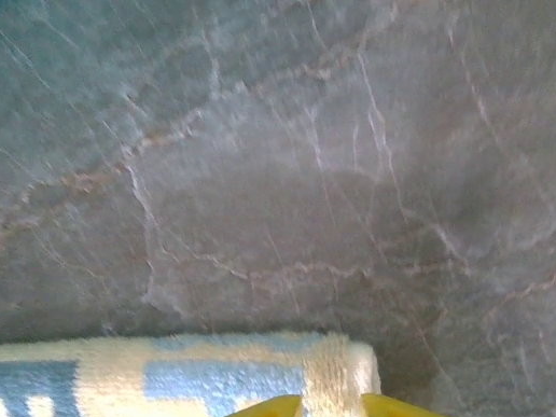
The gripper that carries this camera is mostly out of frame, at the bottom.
**Looking at this frame, how far are the fingertips from the towel seen at (x=68, y=406), in centimeters?**
7.7 cm

